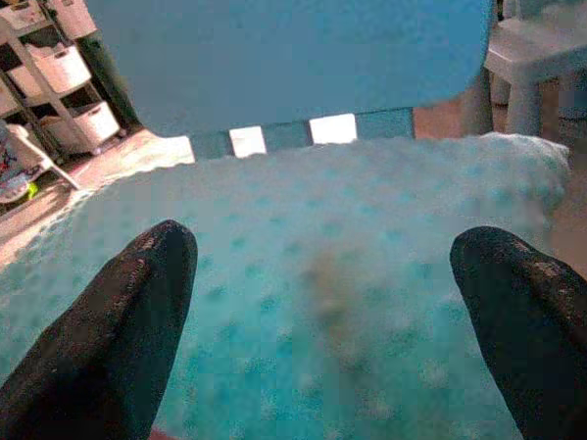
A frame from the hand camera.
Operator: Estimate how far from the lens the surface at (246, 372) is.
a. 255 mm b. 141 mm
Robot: b
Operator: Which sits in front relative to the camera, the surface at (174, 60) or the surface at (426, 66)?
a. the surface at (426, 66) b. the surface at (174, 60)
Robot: a
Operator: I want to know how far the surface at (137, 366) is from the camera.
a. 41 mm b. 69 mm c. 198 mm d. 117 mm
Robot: b
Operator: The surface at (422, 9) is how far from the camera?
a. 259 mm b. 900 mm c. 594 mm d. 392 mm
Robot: a
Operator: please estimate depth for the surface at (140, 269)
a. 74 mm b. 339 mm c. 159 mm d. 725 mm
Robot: a
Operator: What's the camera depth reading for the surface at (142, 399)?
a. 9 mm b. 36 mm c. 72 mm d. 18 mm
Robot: c
